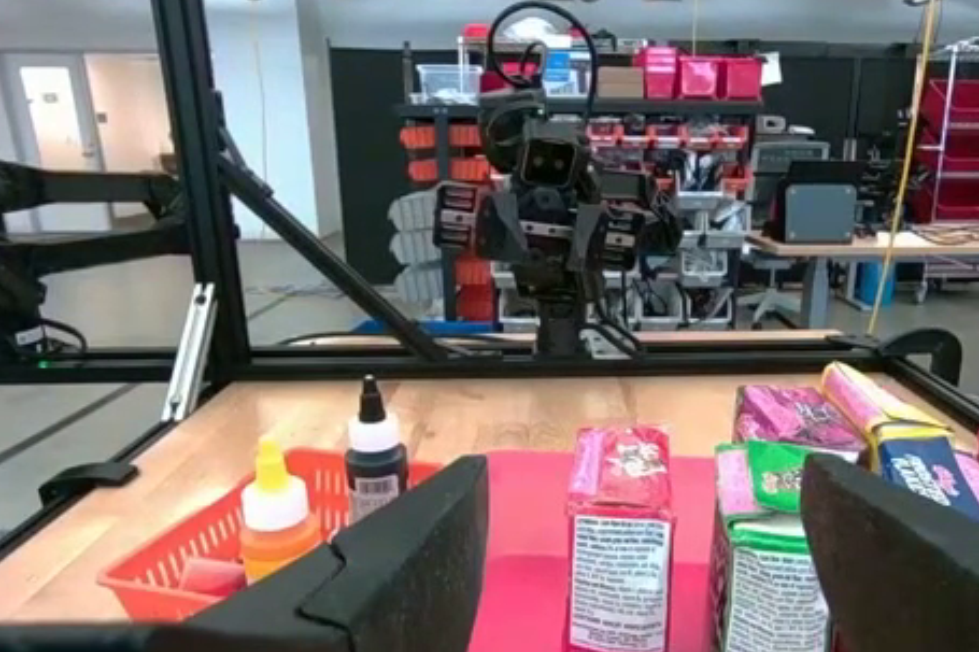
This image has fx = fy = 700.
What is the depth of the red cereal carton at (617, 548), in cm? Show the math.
Real size ≈ 3.6 cm
Edge pixels: (571, 547), (670, 550)
Size in pixels = √((670 − 571)² + (550 − 547)²) = 99 px
Distance = focal length × real size / size in pixels = 700 × 3.6 / 99 = 25.5 cm
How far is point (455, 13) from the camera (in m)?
4.619
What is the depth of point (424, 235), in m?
3.019
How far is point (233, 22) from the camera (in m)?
4.472
